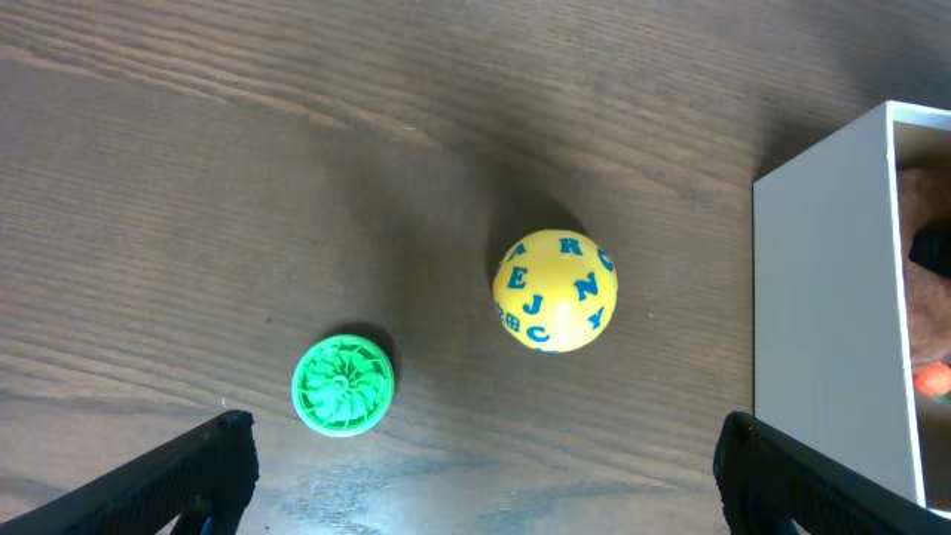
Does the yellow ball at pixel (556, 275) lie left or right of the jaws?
Right, as far as I can tell.
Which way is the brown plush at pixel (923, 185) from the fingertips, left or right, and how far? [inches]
9.1 inches right, roughly.
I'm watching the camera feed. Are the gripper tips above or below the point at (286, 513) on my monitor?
In the photo, the gripper tips are above the point at (286, 513).
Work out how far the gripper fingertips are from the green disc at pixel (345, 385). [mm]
About 168 millimeters from the green disc at pixel (345, 385).
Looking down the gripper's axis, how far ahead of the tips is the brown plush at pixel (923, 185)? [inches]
Something like 6.8 inches.
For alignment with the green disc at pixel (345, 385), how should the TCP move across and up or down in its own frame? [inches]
To center the green disc at pixel (345, 385) on the tool axis, the gripper moves 2.7 inches left and 3.6 inches down.
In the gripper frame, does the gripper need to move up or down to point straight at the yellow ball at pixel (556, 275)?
In gripper coordinates, pointing straight at the yellow ball at pixel (556, 275) requires the gripper to move down.
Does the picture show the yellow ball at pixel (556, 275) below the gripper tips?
No.
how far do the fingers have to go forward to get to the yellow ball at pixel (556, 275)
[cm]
The yellow ball at pixel (556, 275): 13.7 centimeters.
